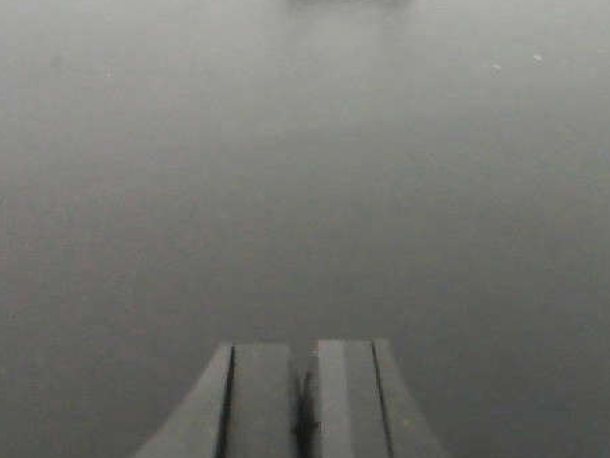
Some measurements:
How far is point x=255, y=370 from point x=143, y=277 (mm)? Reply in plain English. That's roughly 237 mm.
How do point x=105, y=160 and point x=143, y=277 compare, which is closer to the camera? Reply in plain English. Point x=143, y=277 is nearer the lens.
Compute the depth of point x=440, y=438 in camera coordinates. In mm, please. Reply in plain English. Depth: 262 mm.
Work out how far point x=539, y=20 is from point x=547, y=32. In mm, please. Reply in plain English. About 30 mm apart.
